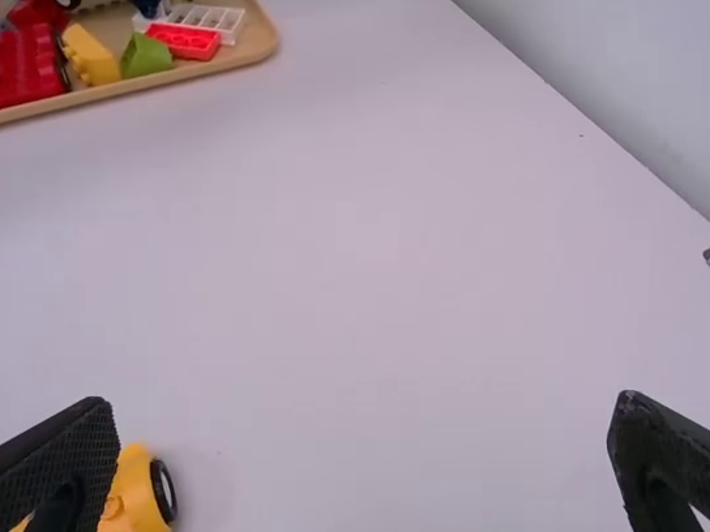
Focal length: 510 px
[request] Suppose you stand behind the camera facing the same way. Which shoulder, left or right, is the yellow block at (90, 59) farther from?
[reply] right
[request] Compared with the yellow block at (90, 59), does the yellow car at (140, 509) need the focus ring turned more toward minimum focus?
[reply] yes
[request] In the camera view, is neither 'the gripper is right of the yellow block at (90, 59)' nor 'the yellow block at (90, 59) is left of the gripper' false?
[reply] yes
[request] Is the yellow car more or less of a hazard to an arm working on the right side of the view than to one on the left?
[reply] less
